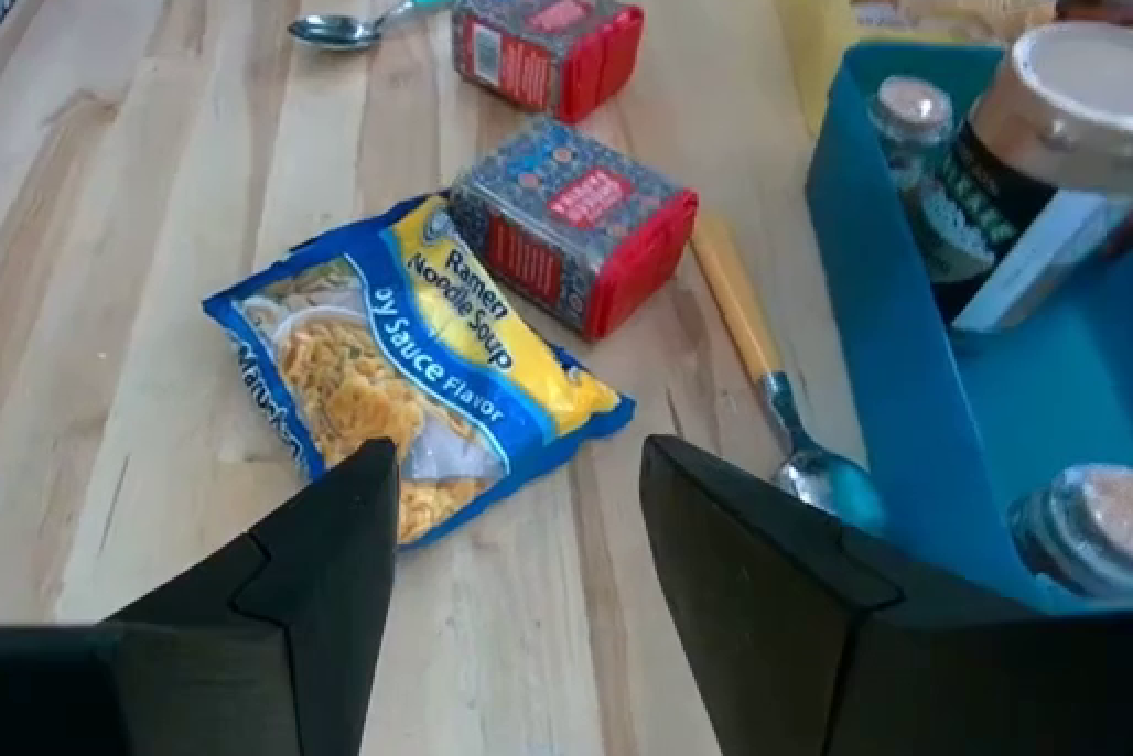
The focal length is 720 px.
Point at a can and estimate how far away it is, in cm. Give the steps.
Position in the image: (1061, 150)
Edge pixels: (974, 105), (1111, 229)
Size in pixels = √((1111 − 974)² + (229 − 105)²) = 185 px
Actual size ≈ 6.0 cm
Depth = focal length × actual size / size in pixels = 720 × 6.0 / 185 = 23.4 cm
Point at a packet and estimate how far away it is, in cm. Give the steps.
Position in the image: (386, 344)
Edge pixels: (285, 441), (510, 305)
Size in pixels = √((510 − 285)² + (441 − 305)²) = 263 px
Actual size ≈ 9.4 cm
Depth = focal length × actual size / size in pixels = 720 × 9.4 / 263 = 25.7 cm
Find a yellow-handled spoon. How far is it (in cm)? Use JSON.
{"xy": [816, 477], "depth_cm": 25.5}
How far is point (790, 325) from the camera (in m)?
0.308
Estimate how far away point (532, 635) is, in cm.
23.4
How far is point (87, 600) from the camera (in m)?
0.240
